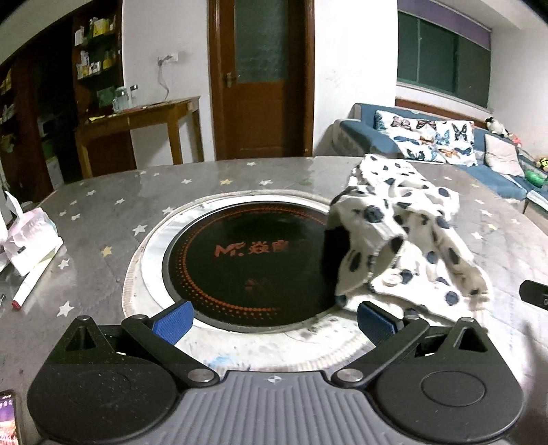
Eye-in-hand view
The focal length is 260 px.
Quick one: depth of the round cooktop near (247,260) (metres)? 0.283 m
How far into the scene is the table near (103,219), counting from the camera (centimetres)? 36.1 cm
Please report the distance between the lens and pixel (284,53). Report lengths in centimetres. 187.0 cm
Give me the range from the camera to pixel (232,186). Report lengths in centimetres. 44.0 cm
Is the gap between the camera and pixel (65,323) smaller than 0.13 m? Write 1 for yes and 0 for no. 0
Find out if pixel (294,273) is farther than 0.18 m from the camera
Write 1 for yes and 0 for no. 1
